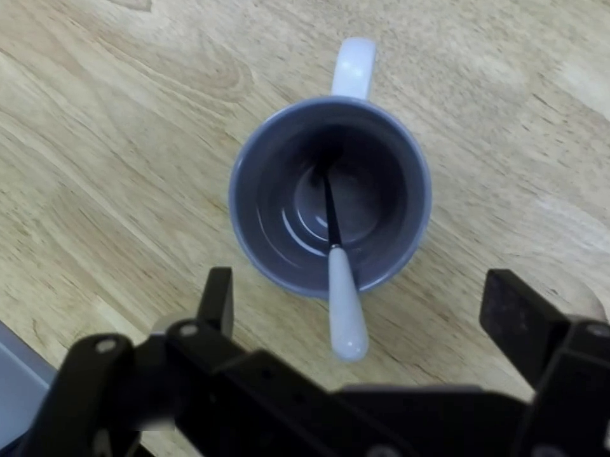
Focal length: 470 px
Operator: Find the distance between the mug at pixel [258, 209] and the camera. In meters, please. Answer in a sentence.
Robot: Seen from the camera, the mug at pixel [258, 209] lies at a depth of 0.226 meters.
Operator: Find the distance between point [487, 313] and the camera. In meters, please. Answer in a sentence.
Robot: Seen from the camera, point [487, 313] lies at a depth of 0.161 meters.
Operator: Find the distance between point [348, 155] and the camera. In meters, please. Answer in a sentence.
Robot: Seen from the camera, point [348, 155] lies at a depth of 0.290 meters.
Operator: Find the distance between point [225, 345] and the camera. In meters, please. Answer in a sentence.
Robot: Seen from the camera, point [225, 345] lies at a depth of 0.108 meters.
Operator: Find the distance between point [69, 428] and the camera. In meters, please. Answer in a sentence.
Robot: Seen from the camera, point [69, 428] lies at a depth of 0.080 meters.
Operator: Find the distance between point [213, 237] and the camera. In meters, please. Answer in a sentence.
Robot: Seen from the camera, point [213, 237] lies at a depth of 0.331 meters.
